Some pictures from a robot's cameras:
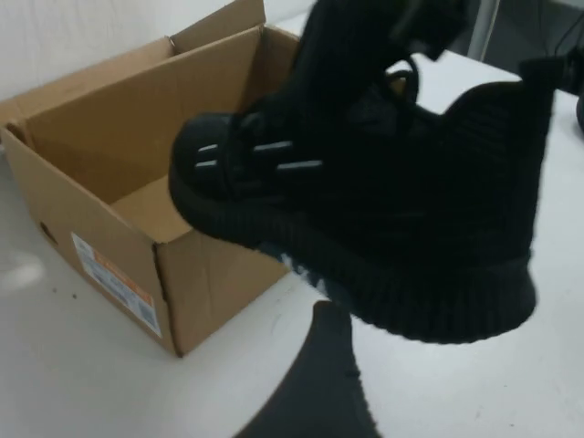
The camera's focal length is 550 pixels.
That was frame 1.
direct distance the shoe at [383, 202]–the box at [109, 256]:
25.5 centimeters
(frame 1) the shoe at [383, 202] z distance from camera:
26.2 centimeters
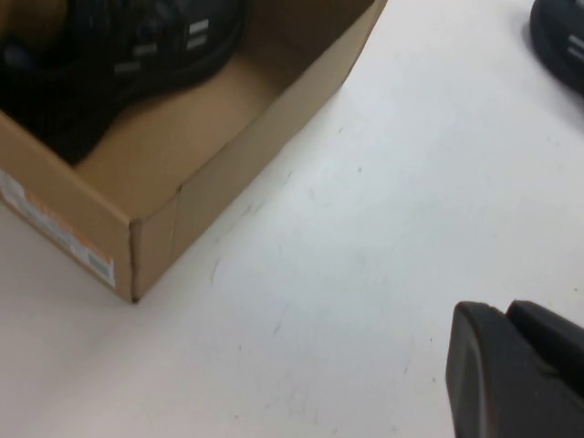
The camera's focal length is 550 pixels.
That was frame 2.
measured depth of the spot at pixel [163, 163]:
46.9 centimeters
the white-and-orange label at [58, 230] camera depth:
38.7 centimeters
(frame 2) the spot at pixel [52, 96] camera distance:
39.8 centimeters
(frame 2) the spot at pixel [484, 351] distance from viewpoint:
9.0 centimeters
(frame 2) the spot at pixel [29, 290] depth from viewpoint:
40.6 centimeters
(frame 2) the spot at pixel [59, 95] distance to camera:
40.2 centimeters
